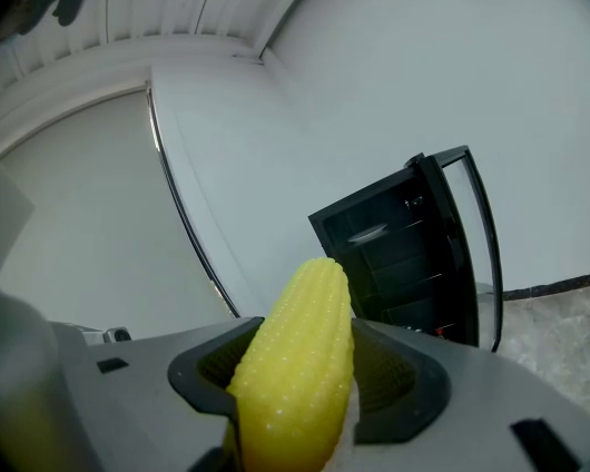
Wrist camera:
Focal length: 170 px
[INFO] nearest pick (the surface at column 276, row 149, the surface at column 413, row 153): surface at column 413, row 153
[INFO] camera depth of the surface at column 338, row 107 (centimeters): 99.8
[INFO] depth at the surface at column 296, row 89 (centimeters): 115.8
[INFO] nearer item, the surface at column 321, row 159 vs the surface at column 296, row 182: surface at column 296, row 182
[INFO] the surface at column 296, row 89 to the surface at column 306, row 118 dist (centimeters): 28.8
